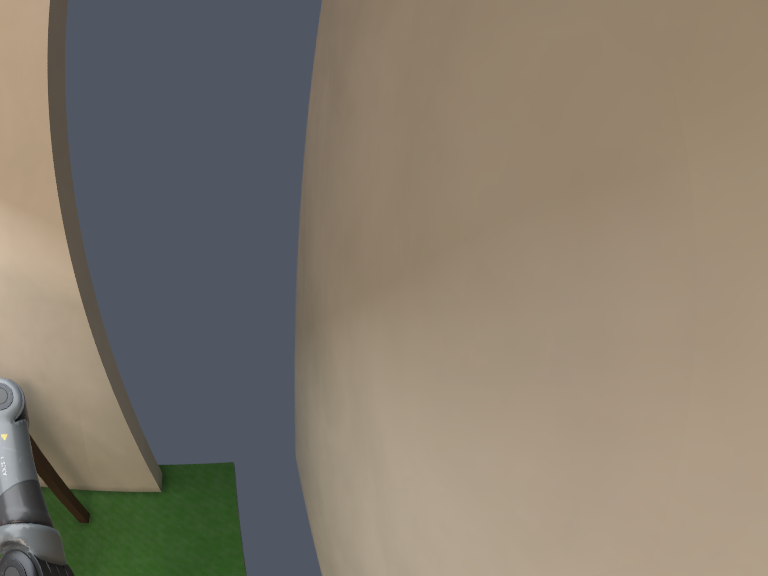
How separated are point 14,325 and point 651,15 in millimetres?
1446

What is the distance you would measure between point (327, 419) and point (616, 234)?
2.557 ft

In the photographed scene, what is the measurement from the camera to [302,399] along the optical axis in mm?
1267

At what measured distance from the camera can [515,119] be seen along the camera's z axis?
8.19 inches

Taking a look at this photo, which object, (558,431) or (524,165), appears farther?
(524,165)

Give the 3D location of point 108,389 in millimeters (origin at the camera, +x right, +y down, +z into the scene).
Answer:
(-906, 334, 1067)

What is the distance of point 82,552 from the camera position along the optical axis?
105.3 cm

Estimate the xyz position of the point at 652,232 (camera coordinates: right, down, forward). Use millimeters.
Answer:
(105, -22, 131)

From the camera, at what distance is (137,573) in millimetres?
1075

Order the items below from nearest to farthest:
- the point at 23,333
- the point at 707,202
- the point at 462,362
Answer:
the point at 707,202, the point at 462,362, the point at 23,333

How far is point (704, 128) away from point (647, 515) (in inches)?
6.11

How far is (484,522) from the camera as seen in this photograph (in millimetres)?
248

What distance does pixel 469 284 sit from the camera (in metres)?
0.27

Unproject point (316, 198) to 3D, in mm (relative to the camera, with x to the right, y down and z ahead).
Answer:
(-147, -195, 849)

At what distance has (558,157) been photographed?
0.18 metres

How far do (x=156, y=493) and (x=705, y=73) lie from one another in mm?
1995

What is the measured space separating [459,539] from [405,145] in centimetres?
35.7

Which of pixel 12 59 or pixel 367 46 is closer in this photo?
pixel 367 46

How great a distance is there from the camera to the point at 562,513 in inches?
6.90

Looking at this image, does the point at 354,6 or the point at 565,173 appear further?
the point at 354,6

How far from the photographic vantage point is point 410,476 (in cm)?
38.2

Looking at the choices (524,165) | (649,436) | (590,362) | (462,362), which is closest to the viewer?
(649,436)

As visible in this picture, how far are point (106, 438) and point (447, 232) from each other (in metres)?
1.53
